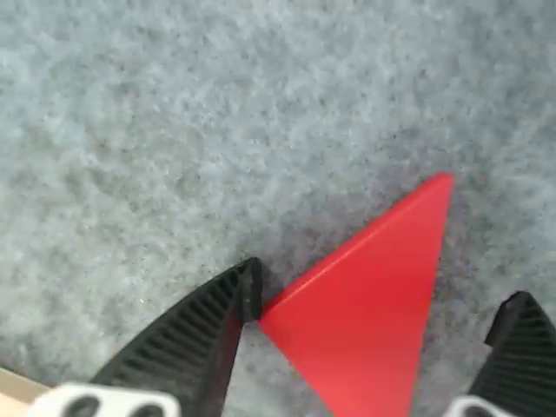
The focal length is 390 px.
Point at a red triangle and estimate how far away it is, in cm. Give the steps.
Location: (348, 321)
Endpoints: (301, 277), (429, 302)
Size in pixels = √((429 − 301)² + (302 − 277)²) = 130 px
Actual size ≈ 3.8 cm
Distance = focal length × actual size ÷ size in pixels = 390 × 3.8 ÷ 130 = 11.4 cm
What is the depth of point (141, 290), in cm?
12.4
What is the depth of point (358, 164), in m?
0.117
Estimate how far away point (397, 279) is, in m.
0.113
